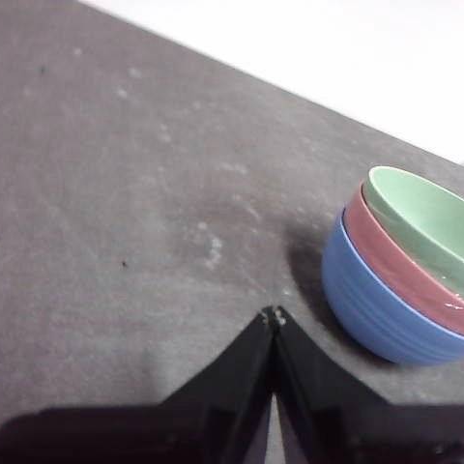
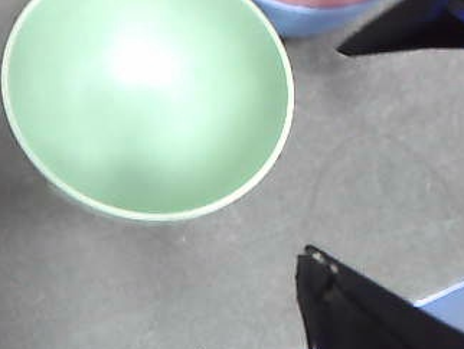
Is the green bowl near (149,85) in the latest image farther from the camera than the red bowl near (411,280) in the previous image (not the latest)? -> Yes.
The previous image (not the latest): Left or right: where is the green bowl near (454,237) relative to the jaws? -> Right.
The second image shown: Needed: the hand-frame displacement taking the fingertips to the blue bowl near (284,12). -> Right: 8.2 cm, up: 1.0 cm, forward: 24.9 cm.
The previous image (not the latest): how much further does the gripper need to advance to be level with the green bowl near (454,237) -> Approx. 24.9 cm.
